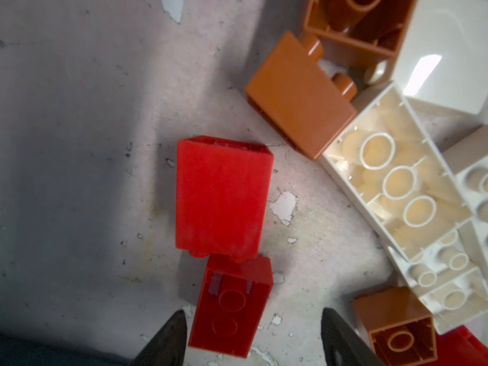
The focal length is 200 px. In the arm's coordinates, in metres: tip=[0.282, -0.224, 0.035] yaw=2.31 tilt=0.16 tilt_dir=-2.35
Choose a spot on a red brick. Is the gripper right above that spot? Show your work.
Red brick: pixel (231, 304)
Spot straight below the gripper: (251, 309)
Gap right in the picture: about -0.009 m
Gap up in the picture: about 0.006 m
Picture right, in the arm's axes = (cos(yaw), sin(yaw)) = (cos(2.31), sin(2.31)) = (-0.674, 0.739)
Picture up, in the arm's axes = (-sin(yaw), cos(yaw)) = (-0.739, -0.674)
Move = gap right * picture right + gap up * picture up = -0.009 * (-0.674, 0.739) + 0.006 * (-0.739, -0.674) = (0.002, -0.011) m
Goal = tip + move = (0.282, -0.224) + (0.002, -0.011) = (0.284, -0.235) m
Length of the move = sqrt(0.002^2 + (-0.011)^2) = 0.011 m
Lined up (within 0.02 m)? 0.011 < 0.02, so yes
